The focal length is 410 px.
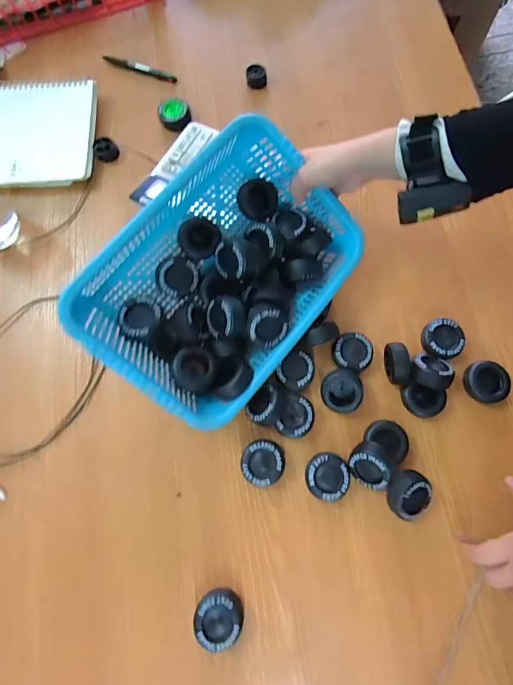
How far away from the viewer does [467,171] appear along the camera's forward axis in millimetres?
371

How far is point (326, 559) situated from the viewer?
1.629ft

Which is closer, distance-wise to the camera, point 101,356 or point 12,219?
point 101,356

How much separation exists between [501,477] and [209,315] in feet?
1.264

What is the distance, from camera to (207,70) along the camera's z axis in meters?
0.622

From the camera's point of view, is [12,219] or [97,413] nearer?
[97,413]

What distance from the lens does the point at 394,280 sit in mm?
568

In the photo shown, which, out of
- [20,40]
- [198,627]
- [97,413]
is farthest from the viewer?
[20,40]

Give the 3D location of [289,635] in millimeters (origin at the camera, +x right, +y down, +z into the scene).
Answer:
(39, 301, 485)

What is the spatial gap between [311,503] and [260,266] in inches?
11.23

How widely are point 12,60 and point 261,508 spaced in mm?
847

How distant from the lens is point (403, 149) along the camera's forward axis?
1.263 feet

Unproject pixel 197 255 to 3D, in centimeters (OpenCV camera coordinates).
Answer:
(-6.9, -11.1, 48.7)

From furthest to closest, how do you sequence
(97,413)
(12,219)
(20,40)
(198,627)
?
(20,40) > (12,219) > (97,413) > (198,627)

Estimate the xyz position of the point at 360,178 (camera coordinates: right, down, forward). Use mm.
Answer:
(118, -187, 428)

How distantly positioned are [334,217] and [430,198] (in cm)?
12.6

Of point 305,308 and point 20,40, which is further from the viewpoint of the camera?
point 20,40

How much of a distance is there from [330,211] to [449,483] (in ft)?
1.151

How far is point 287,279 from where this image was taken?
51.6cm

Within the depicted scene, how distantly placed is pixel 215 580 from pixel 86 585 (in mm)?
142

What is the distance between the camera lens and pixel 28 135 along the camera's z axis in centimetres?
61.1

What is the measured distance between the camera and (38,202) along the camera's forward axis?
0.617 meters

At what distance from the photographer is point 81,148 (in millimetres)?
596
